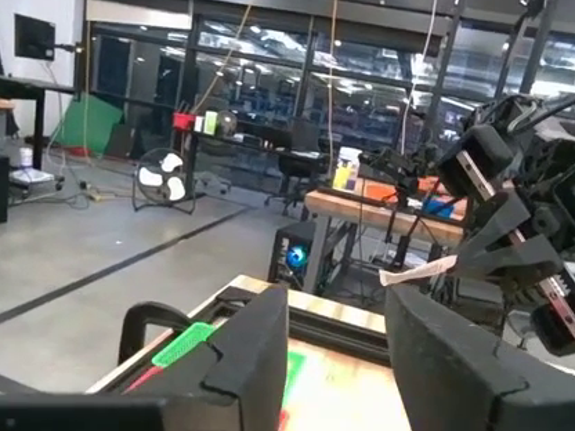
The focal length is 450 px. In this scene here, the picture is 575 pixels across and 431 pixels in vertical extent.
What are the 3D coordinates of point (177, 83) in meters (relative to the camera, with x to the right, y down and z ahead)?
(-1.232, -1.481, 5.102)

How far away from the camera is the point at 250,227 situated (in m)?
4.436

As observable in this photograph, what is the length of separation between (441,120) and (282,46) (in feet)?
6.428

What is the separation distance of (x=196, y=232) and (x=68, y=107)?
8.022ft

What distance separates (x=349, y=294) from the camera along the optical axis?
103.50 inches

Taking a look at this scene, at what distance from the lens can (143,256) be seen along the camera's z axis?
3.229 metres

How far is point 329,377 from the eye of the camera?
24.15 inches

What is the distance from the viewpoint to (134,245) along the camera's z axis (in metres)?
3.399

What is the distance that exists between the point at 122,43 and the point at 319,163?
2.820 meters

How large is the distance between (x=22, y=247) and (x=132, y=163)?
2.542 metres

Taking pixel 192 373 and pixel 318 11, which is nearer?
pixel 192 373

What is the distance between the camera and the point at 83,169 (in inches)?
202.74

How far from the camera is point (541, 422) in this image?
0.048 meters

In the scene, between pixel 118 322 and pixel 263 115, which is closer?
pixel 118 322

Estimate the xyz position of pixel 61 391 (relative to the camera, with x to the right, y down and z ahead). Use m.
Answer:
(-0.876, 0.683, 1.724)

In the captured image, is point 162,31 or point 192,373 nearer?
point 192,373

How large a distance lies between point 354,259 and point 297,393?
2680mm

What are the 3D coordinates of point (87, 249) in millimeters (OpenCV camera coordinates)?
(-1396, 238, 3152)

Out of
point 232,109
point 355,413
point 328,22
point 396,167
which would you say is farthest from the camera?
point 232,109

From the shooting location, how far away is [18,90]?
142.42 inches

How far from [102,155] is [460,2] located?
4.220 meters

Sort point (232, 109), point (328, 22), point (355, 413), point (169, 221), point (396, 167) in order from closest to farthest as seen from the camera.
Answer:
point (355, 413) < point (396, 167) < point (169, 221) < point (328, 22) < point (232, 109)

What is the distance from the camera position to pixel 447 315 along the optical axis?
0.085 m
